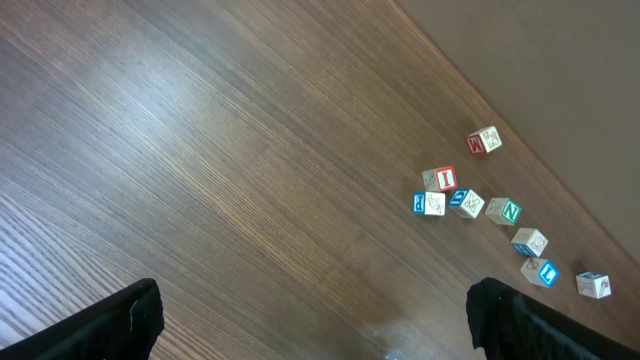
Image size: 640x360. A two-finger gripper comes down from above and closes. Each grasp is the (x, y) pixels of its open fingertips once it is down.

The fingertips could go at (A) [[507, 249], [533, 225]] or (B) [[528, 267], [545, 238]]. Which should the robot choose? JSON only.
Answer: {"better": "A", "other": "misses"}

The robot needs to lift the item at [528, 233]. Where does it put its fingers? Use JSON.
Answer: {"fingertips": [[514, 256], [530, 225]]}

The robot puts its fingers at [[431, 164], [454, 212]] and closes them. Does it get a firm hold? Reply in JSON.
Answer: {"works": false, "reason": "blocked"}

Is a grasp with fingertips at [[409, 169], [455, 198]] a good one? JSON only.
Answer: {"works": false, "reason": "blocked"}

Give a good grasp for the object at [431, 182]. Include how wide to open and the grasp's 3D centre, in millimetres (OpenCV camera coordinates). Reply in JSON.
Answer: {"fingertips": [[420, 220], [442, 164]], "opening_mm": 89, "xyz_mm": [155, 16, 456]}

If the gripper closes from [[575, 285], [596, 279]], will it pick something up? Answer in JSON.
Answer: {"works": true}

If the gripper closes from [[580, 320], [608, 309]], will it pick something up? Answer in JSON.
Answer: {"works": false, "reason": "misses"}

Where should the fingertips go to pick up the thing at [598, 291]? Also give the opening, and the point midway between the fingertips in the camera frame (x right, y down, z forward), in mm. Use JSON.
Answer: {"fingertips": [[576, 261], [591, 305]], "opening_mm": 76, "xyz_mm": [424, 166, 519]}

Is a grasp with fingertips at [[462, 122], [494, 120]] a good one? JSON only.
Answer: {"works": false, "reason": "slips"}

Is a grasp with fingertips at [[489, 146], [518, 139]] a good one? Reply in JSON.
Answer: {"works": false, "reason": "finger_hits_object"}

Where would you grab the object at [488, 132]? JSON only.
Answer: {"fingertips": [[459, 124], [495, 158]]}

